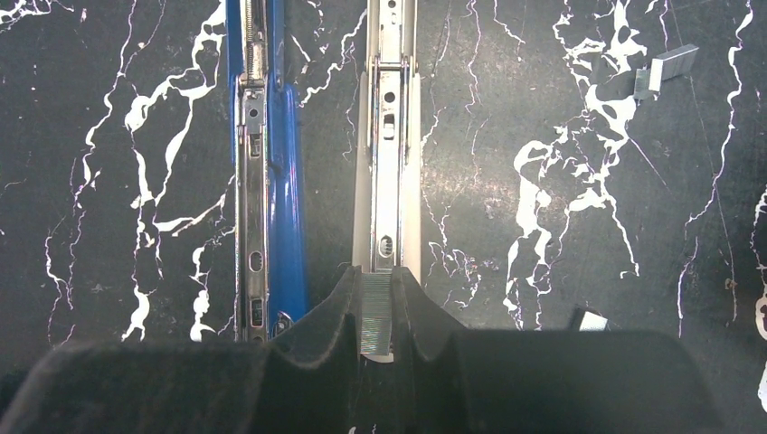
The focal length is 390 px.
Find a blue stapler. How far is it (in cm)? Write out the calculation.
Pixel: (269, 264)
Opposite edges: (236, 171), (300, 169)
Apparent size = √((300 - 236)² + (171 - 169)²) = 64 px
True size ≈ 3.3 cm
Depth = focal length × true size / apparent size = 390 × 3.3 / 64 = 20.1 cm
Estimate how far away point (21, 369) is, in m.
0.213
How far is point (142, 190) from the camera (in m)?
0.214
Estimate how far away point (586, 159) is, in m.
0.209
